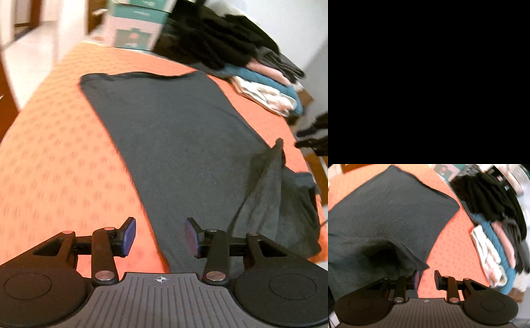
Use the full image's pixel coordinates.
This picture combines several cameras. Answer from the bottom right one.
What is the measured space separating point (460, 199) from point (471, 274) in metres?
0.358

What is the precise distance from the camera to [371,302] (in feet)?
0.151

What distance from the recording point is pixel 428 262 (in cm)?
27.7

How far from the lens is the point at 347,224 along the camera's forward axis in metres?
0.206

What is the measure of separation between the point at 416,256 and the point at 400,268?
5.7 cm

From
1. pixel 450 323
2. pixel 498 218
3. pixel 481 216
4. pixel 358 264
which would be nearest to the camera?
pixel 450 323

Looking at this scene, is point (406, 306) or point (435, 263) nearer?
point (406, 306)

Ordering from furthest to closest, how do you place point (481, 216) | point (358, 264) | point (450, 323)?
point (481, 216) > point (358, 264) > point (450, 323)

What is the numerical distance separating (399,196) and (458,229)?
0.832 feet

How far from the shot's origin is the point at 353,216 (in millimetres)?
217

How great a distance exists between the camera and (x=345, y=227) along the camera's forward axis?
0.667ft

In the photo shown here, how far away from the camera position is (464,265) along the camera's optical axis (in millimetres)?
322

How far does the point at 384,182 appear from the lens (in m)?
0.275

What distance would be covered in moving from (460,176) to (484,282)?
0.513 metres

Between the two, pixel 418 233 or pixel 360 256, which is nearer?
pixel 360 256

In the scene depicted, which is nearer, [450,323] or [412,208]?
[450,323]

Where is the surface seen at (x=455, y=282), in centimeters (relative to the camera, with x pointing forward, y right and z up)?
(8.3, 2.9, -3.2)

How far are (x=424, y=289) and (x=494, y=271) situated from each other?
284mm

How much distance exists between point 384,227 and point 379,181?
0.727 ft

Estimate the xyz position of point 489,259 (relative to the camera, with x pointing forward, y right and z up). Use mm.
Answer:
(318, 263, -42)

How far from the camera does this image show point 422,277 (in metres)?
0.262

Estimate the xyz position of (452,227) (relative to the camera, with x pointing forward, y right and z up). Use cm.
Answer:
(34.2, 10.6, 8.4)

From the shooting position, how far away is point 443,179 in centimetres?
41.7
